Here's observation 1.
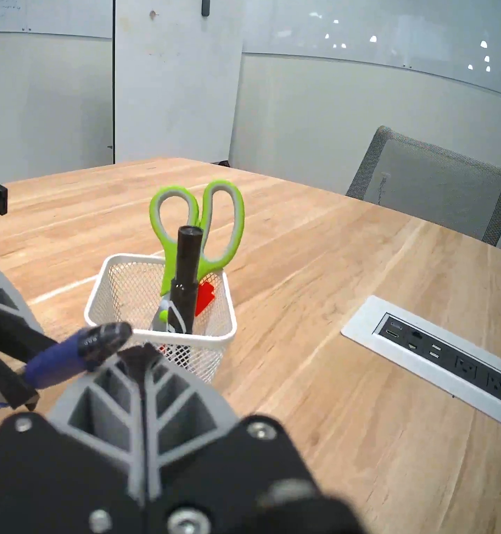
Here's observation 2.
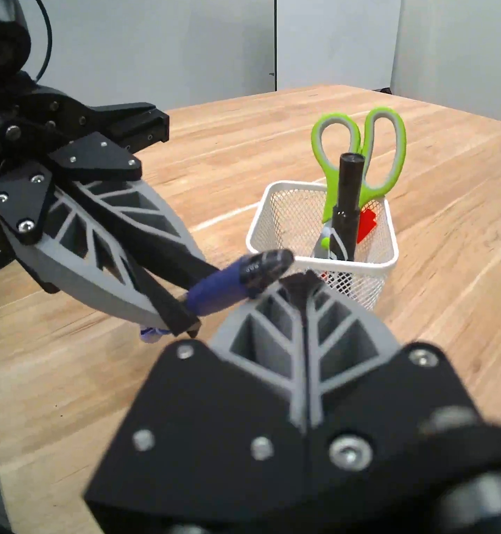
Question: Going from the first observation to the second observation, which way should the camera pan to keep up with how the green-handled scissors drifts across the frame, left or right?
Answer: Right.

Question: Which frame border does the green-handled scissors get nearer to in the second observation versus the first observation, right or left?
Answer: Right.

